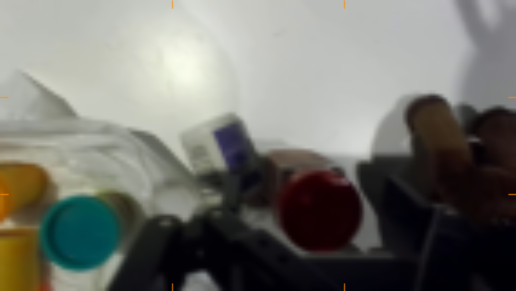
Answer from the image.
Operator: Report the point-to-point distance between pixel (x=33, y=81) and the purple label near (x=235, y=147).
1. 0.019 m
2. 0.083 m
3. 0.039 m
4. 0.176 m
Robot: 4
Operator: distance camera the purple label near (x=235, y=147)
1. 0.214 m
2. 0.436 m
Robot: 1
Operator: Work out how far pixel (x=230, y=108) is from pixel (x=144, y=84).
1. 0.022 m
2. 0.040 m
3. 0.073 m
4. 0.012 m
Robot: 3
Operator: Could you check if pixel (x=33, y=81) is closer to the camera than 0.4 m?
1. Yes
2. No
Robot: 1
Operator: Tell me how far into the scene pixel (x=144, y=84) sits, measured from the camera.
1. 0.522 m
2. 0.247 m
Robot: 2
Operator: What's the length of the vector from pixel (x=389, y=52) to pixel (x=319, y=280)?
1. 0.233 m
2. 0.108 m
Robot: 1
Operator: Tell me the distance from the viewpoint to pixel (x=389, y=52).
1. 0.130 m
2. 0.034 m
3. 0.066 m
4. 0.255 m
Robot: 4
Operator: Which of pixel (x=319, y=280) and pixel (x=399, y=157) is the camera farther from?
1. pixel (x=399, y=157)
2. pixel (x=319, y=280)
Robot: 1
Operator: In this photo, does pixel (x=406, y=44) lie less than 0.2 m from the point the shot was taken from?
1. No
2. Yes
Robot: 1
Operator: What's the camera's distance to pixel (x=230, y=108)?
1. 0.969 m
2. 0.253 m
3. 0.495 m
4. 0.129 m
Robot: 2
